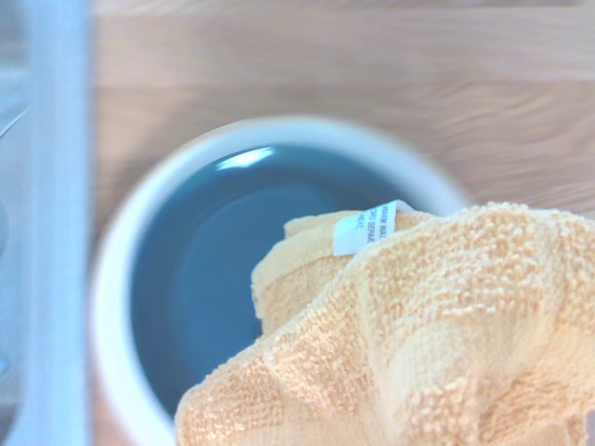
Q: In three-dimensional space, how far apart are the spot at pixel (417, 182) and the spot at pixel (507, 86)? (Unit: inches)
A: 4
Q: Where in the image can you see the blue plate?
A: (196, 280)
Q: From where this photo was taken, how far away is the spot at pixel (525, 45)? (Unit: inches)
A: 15
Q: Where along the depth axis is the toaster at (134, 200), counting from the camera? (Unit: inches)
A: not visible
